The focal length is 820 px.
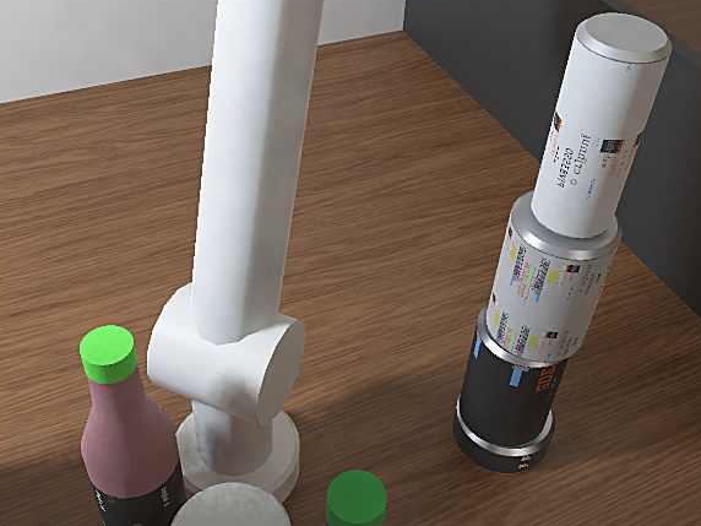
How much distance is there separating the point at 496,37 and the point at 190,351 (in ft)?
2.177

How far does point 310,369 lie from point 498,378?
0.691 feet

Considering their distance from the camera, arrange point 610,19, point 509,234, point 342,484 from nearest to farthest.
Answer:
1. point 342,484
2. point 610,19
3. point 509,234

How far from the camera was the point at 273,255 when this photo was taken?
525 mm

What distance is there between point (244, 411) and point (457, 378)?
0.275 metres

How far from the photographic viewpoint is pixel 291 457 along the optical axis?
65.1 centimetres

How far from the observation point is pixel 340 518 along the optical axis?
1.316ft

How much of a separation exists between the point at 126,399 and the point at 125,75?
72.0cm

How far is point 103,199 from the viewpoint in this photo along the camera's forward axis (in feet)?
3.035

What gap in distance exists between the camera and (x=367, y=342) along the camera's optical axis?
0.789 meters

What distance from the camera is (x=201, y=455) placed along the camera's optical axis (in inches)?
25.29

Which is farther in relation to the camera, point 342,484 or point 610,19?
point 610,19

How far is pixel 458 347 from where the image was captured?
2.594 ft

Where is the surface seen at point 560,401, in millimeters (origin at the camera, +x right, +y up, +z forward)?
(194, -128, 749)

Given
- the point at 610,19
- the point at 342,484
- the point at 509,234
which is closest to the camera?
the point at 342,484

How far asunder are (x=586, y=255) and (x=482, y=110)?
0.616m

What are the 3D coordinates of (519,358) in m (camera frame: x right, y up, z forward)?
(0.123, -0.070, 0.595)

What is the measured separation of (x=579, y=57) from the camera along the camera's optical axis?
45.1cm

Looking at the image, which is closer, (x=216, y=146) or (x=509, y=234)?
(x=216, y=146)

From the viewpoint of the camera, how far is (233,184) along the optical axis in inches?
19.40

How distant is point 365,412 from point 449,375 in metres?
0.091

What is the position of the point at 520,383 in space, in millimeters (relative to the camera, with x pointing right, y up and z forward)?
(127, -90, 607)
